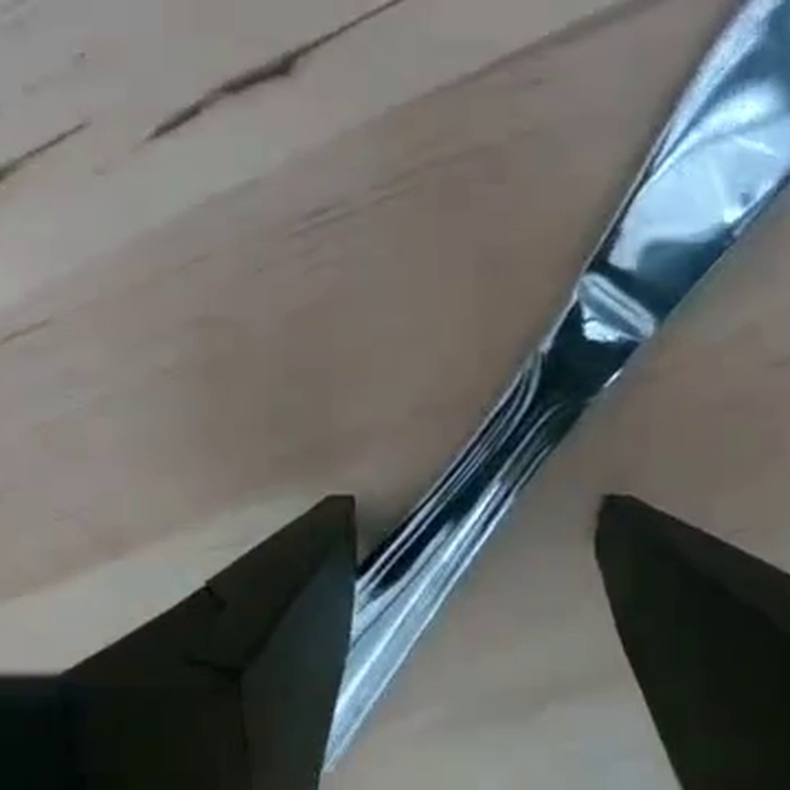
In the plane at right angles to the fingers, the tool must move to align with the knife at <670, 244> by 2.4 cm right and 4.2 cm up.
